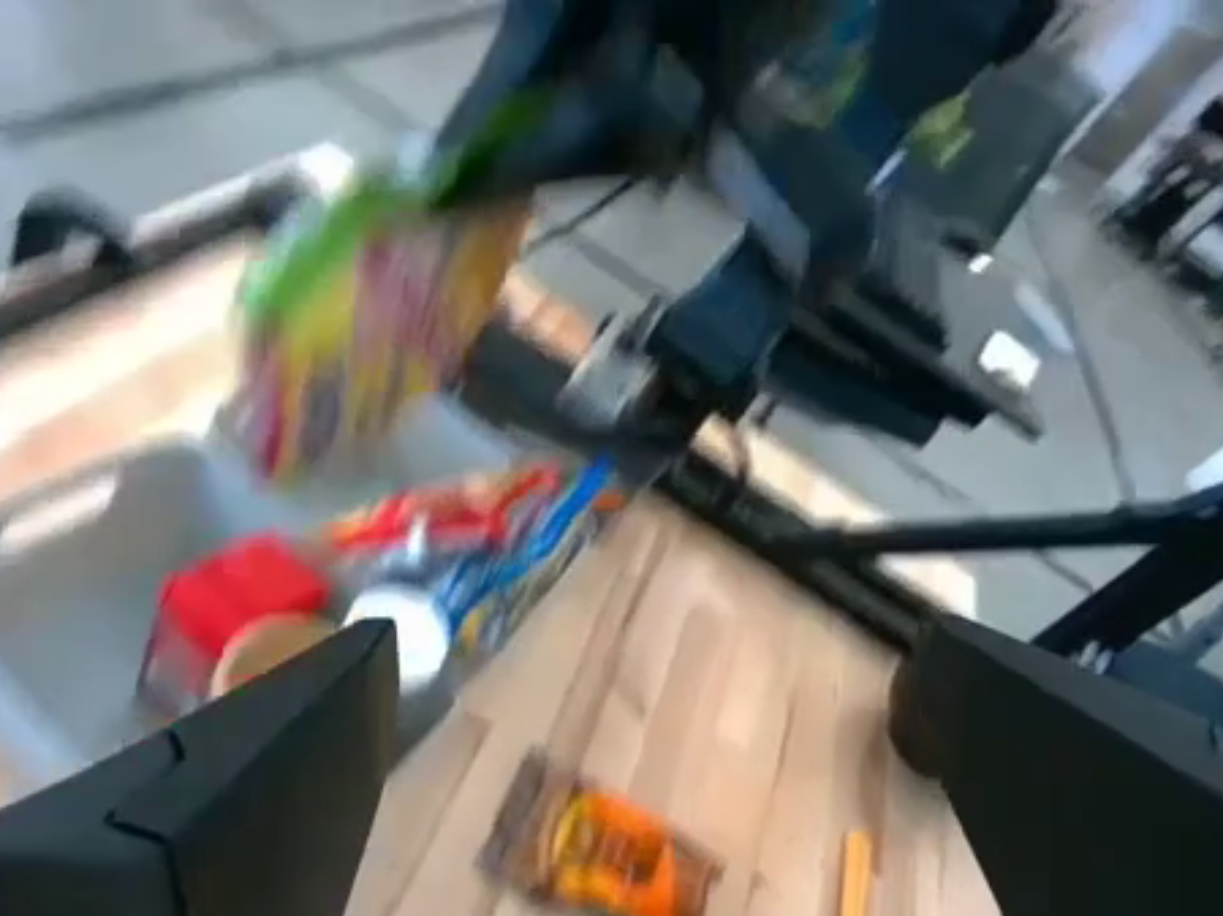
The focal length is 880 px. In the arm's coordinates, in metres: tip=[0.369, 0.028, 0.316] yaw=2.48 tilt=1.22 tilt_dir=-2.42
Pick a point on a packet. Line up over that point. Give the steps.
Packet: pixel (368, 324)
Where the gripper would land: below the picture
Error right in the picture: about -0.042 m
Error up in the picture: about 0.153 m
Picture right, in the arm's axes = (cos(yaw), sin(yaw)) = (cos(2.48), sin(2.48)) = (-0.789, 0.614)
Picture up, in the arm's axes = (-sin(yaw), cos(yaw)) = (-0.614, -0.789)
Move = error right * picture right + error up * picture up = -0.042 * (-0.789, 0.614) + 0.153 * (-0.614, -0.789) = (-0.061, -0.147) m
Target = tip + move = (0.369, 0.028) + (-0.061, -0.147) = (0.308, -0.119) m
Length of the move = sqrt((-0.061)^2 + (-0.147)^2) = 0.159 m
Already lined up (within 0.02 m)? 0.159 >= 0.02, so no
